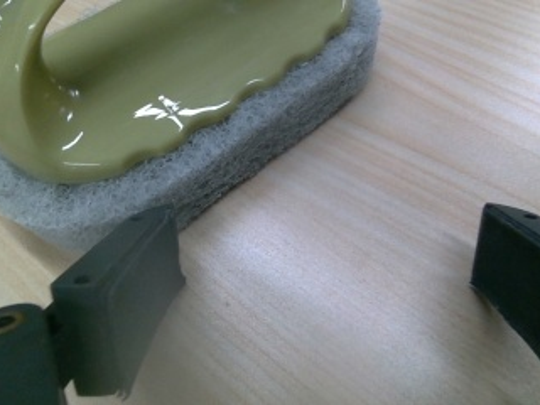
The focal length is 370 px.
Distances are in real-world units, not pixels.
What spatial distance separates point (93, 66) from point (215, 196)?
0.050m

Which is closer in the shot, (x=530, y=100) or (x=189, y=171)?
(x=189, y=171)

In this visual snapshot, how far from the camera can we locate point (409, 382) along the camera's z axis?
88 millimetres

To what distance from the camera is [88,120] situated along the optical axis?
10.1cm

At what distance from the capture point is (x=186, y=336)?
97 millimetres

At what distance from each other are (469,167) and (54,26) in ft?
0.571

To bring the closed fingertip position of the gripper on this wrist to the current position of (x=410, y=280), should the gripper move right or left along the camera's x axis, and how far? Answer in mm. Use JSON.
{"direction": "right", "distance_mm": 23}

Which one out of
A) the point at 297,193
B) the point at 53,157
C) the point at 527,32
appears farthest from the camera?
the point at 527,32

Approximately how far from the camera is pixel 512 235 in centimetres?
7.2

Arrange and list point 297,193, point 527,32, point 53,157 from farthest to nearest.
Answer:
point 527,32
point 297,193
point 53,157

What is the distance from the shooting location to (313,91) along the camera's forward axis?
11.3 cm

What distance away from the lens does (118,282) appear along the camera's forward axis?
6.3cm

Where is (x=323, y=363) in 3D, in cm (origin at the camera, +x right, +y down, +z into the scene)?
(1.4, 4.1, 9.2)

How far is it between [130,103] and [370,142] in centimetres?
7.5

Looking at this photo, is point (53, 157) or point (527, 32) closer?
point (53, 157)

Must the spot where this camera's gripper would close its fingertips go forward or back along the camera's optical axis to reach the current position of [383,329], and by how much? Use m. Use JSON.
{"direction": "back", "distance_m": 0.017}

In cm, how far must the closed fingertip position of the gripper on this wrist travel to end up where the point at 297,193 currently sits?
1.2

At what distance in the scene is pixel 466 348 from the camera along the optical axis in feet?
0.298

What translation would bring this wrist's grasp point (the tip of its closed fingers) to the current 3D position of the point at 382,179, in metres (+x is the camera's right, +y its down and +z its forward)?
(0.020, -0.014, 0.004)

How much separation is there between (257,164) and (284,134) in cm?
1.3

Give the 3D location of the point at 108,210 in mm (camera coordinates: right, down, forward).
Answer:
(-41, 2, 96)

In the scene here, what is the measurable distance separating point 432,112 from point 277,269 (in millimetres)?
79

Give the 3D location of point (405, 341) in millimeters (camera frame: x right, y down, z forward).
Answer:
(35, 36, 93)

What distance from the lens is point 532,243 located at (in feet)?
0.220

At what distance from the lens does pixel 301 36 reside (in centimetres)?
11.4

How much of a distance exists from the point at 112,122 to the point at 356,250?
0.250ft
